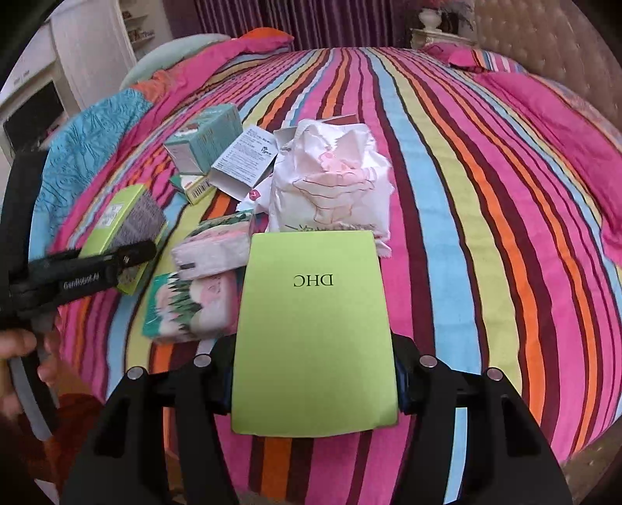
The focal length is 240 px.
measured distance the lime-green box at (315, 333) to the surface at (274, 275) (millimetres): 28
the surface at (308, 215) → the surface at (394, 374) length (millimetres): 96
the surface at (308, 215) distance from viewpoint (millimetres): 136
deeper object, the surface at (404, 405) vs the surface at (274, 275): surface at (274, 275)
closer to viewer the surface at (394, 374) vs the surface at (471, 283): surface at (394, 374)
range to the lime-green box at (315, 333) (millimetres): 78
